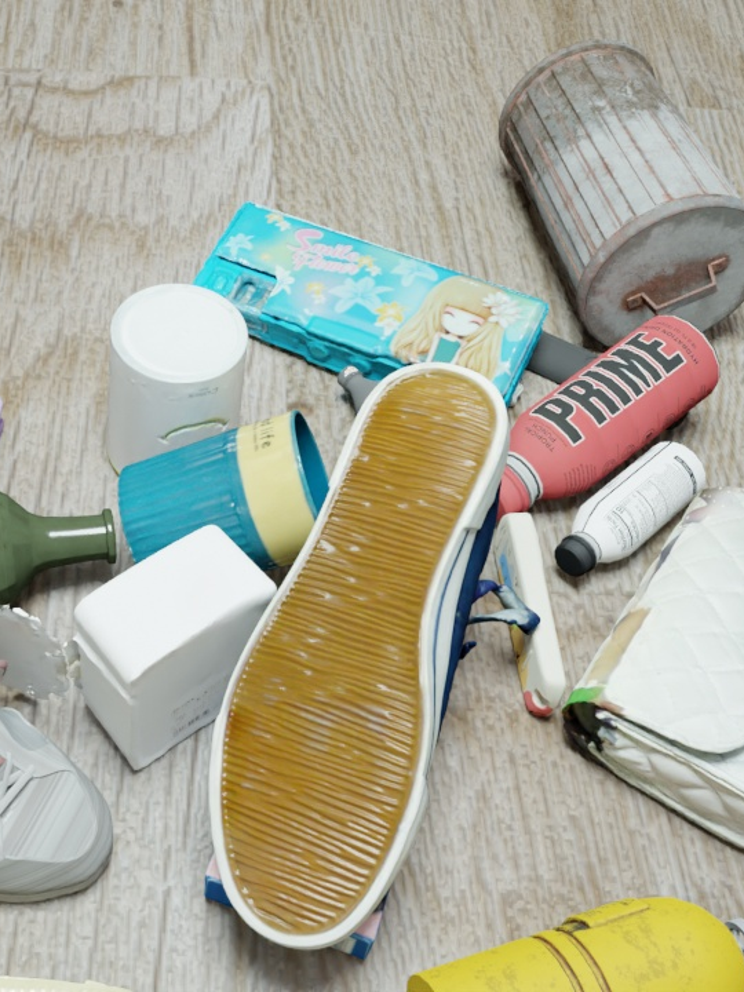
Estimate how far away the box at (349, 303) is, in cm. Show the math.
Endpoints: (207, 258), (527, 366)
Actual span ≈ 22.8 cm
Span in pixels = √((527 - 207)² + (366 - 258)²) = 338 px
Focal length ≈ 1260 px
Distance = focal length · actual span / span in pixels = 1260 · 22.8 / 338 = 85.0 cm
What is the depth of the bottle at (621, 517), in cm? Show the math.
Endpoints: (559, 568), (696, 455)
Actual span ≈ 10.9 cm
Span in pixels = √((696 - 559)² + (568 - 455)²) = 178 px
Distance = focal length · actual span / span in pixels = 1260 · 10.9 / 178 = 77.2 cm
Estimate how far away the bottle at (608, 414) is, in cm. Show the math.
Endpoints: (498, 506), (709, 341)
Actual span ≈ 16.8 cm
Span in pixels = √((709 - 498)² + (506 - 341)²) = 268 px
Distance = focal length · actual span / span in pixels = 1260 · 16.8 / 268 = 79.0 cm
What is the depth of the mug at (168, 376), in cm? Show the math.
Endpoints: (171, 283), (171, 449)
Actual span ≈ 10.0 cm
Span in pixels = 449 - 283 = 166 px
Distance = focal length · actual span / span in pixels = 1260 · 10.0 / 166 = 75.9 cm
